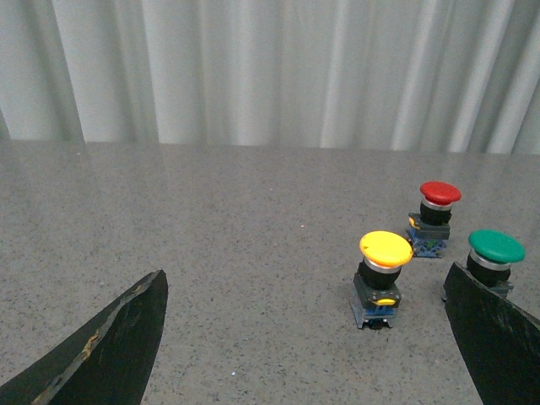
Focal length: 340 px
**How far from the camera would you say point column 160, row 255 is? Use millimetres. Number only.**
359

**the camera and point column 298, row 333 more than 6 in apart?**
Yep.

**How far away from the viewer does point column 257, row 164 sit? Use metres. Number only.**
0.590

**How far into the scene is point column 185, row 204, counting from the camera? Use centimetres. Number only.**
46.1

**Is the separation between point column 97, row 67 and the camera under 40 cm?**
Nope.

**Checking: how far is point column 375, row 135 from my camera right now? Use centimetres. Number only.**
67.4

